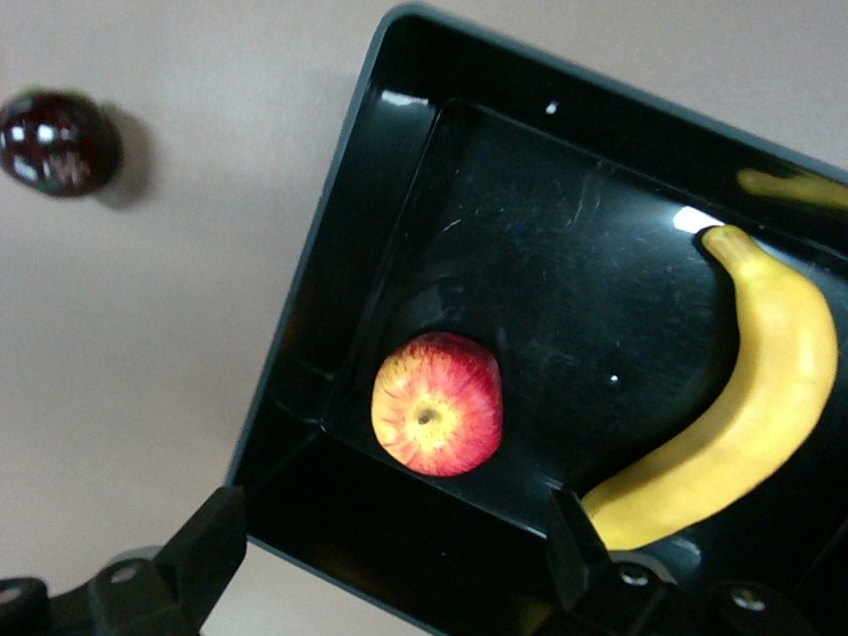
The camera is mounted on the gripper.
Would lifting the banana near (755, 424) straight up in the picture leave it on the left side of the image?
no
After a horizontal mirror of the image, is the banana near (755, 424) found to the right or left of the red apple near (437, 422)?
left
